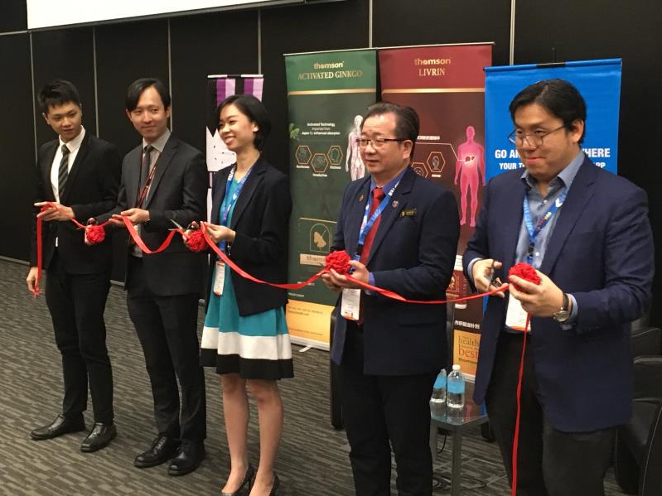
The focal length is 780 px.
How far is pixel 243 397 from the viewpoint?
309cm

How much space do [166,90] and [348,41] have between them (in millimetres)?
2529

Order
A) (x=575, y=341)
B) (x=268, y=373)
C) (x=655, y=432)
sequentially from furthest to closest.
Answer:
1. (x=268, y=373)
2. (x=655, y=432)
3. (x=575, y=341)

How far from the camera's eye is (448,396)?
3086mm

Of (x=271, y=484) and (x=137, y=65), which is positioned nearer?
(x=271, y=484)

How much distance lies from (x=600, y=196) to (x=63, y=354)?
2812mm

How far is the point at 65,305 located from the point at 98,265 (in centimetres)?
29

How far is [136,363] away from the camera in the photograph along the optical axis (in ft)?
17.0

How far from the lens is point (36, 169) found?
367cm

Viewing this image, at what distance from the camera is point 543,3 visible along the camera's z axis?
4.41 metres

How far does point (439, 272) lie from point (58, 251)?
1.99 m

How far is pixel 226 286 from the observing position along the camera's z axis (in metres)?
2.91

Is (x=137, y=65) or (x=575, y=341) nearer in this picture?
(x=575, y=341)

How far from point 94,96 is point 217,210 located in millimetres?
5403

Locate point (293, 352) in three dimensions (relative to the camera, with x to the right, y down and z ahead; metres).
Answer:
(-0.26, 0.74, 5.49)

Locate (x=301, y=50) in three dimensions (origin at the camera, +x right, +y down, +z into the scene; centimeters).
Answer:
(-23, -150, 587)

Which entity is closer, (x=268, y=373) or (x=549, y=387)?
(x=549, y=387)

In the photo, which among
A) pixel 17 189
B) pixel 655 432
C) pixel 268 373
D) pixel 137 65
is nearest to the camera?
pixel 655 432

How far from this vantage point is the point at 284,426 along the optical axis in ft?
13.3

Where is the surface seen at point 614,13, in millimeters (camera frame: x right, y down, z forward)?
(1501, -1242, 4122)

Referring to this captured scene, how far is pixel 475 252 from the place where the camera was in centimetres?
222

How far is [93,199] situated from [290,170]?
2.18 meters

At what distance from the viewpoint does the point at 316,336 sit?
562 centimetres
